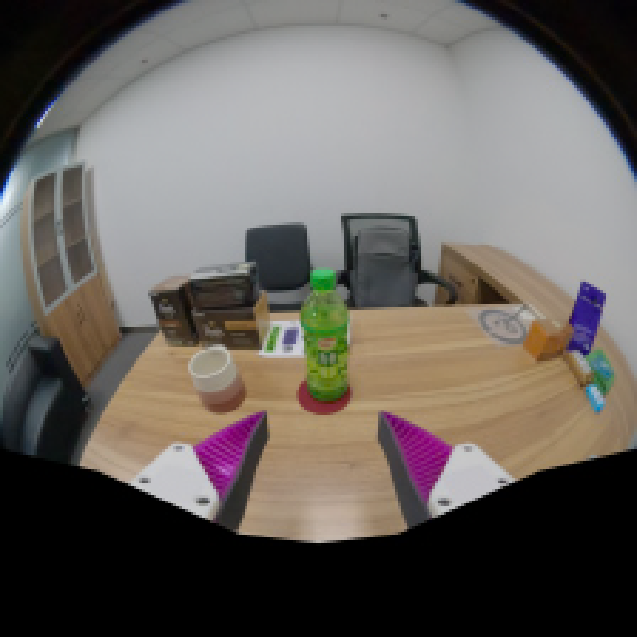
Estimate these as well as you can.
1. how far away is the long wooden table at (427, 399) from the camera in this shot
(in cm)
approx. 36.4 cm
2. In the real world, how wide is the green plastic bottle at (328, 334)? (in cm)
approx. 5.2 cm
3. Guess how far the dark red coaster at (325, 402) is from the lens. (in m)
approx. 0.377 m
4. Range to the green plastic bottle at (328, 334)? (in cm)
approx. 31.4 cm
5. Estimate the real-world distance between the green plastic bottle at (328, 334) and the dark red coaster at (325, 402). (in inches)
approx. 5.1 in
